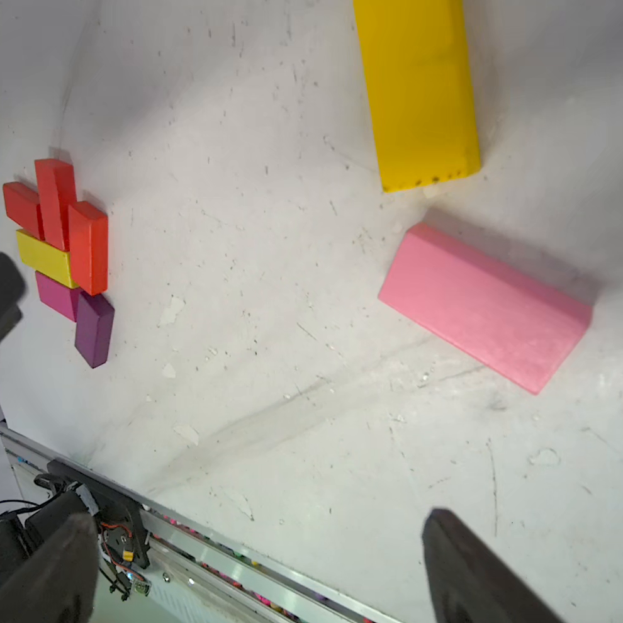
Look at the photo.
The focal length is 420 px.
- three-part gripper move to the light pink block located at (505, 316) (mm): right 81, up 20, forward 60
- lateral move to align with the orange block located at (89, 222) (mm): left 117
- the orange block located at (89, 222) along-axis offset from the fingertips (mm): 220
